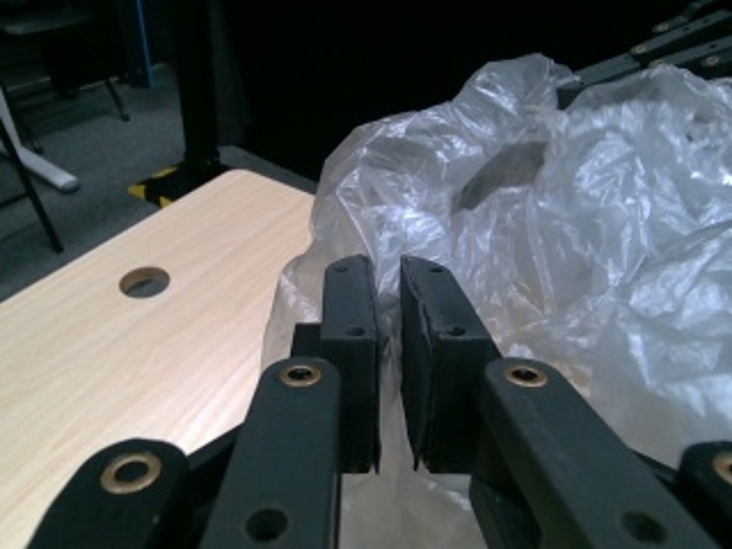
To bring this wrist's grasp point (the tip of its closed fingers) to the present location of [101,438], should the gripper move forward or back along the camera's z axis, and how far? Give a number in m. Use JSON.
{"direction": "forward", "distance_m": 0.251}

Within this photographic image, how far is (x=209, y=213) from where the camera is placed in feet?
1.998

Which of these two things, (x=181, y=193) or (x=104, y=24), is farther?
(x=104, y=24)

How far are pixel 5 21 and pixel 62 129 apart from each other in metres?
0.483

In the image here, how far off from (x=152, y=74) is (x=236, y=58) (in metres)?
0.988

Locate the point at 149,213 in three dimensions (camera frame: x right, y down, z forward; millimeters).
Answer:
(-761, -213, 1711)

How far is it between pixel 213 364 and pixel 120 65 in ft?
7.797

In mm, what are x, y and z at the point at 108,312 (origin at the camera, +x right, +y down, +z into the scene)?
(-247, 36, 463)

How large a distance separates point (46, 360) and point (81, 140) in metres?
1.998

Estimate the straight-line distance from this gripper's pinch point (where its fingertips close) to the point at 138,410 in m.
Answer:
0.345

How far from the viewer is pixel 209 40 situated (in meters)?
1.515

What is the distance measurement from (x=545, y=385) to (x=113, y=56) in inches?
106.43

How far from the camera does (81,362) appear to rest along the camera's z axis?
0.415 metres

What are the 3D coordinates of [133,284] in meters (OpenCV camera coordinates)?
(-0.239, 0.011, 0.499)

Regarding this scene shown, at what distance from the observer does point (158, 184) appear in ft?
5.922

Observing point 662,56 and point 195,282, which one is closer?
point 662,56

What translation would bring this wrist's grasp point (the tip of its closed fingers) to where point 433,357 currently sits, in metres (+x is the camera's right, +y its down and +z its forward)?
(0.006, 0.005, -0.036)

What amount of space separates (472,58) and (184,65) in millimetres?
913

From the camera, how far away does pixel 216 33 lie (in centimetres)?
151.4

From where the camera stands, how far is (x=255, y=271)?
1.754 ft

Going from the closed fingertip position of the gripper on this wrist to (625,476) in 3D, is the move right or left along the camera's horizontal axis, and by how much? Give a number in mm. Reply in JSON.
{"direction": "right", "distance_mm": 23}

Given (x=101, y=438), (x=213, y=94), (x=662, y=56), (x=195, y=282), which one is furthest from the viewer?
(x=213, y=94)

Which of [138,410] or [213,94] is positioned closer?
[138,410]

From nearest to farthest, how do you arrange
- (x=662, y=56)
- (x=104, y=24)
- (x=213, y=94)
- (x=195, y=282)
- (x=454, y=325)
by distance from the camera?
(x=454, y=325) → (x=662, y=56) → (x=195, y=282) → (x=213, y=94) → (x=104, y=24)

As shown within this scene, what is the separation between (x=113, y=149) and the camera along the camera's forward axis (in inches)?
79.77

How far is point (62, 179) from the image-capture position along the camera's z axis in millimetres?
1742

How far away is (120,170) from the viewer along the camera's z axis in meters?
1.908
